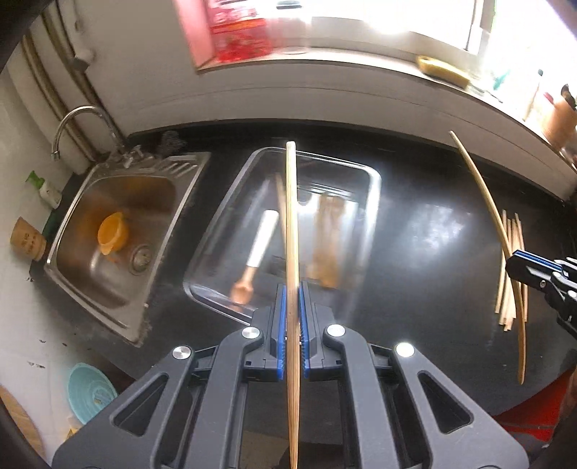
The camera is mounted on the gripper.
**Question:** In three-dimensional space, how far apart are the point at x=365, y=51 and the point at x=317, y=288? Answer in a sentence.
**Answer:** It comes to 44.6 cm.

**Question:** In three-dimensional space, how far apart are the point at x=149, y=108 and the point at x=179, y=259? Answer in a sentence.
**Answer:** It comes to 40.7 cm.

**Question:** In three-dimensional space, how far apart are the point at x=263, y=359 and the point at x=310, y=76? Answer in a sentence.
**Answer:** It comes to 41.1 cm.

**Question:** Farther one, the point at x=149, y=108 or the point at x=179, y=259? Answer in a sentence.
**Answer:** It would be the point at x=149, y=108.

